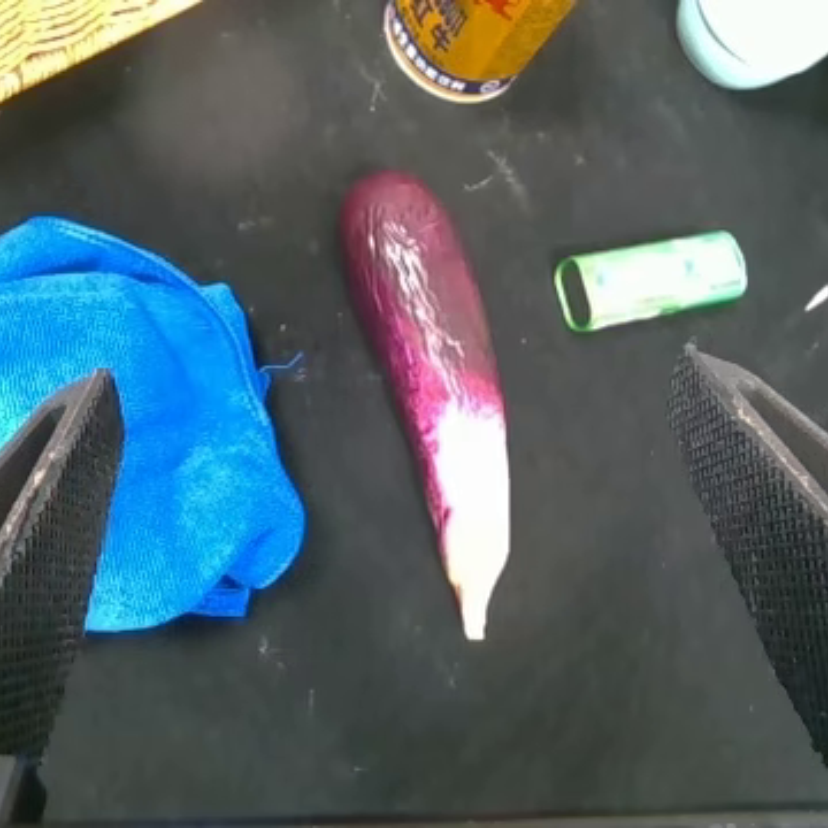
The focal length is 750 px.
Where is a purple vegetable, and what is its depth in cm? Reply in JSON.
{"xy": [433, 378], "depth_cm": 25.8}
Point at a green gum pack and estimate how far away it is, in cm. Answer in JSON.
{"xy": [652, 279], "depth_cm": 31.3}
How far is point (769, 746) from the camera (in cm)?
30.2
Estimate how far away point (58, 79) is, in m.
0.28
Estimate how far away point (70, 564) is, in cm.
9.4
